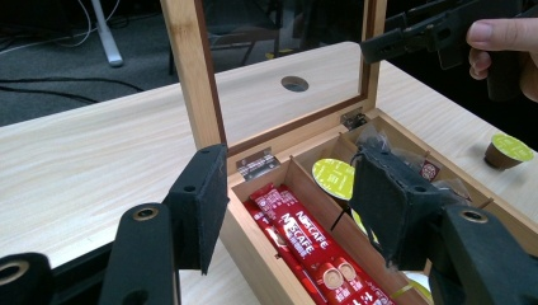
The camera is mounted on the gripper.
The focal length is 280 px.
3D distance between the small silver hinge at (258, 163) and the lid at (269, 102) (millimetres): 56
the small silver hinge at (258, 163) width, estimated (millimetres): 18
